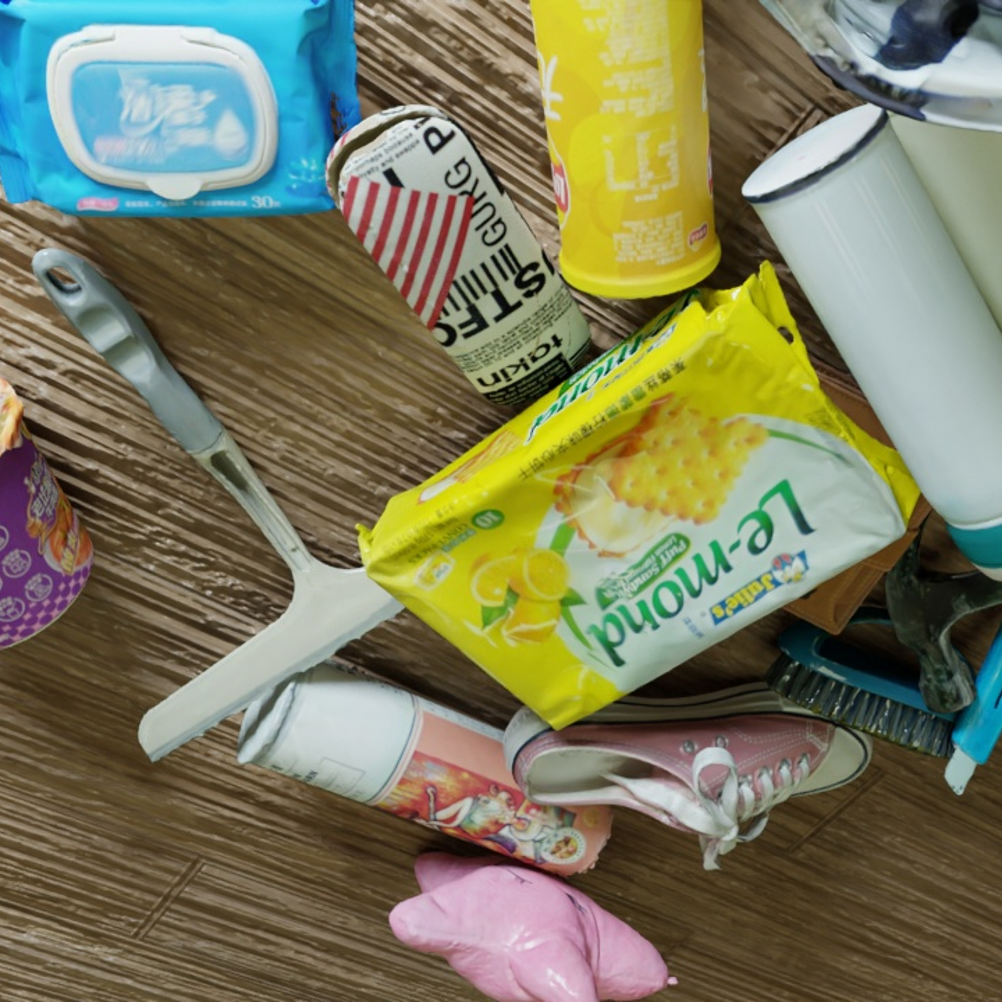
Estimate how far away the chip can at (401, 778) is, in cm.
74.5
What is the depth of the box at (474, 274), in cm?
55.3
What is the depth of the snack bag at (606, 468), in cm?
61.7
